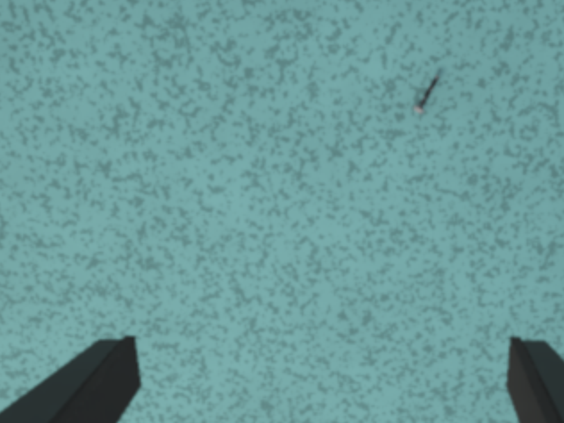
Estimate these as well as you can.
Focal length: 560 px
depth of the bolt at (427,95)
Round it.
11 in

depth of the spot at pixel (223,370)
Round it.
14 in

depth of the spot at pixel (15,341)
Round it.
14 in

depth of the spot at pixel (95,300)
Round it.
14 in

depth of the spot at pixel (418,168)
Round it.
11 in

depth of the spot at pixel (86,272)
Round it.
13 in

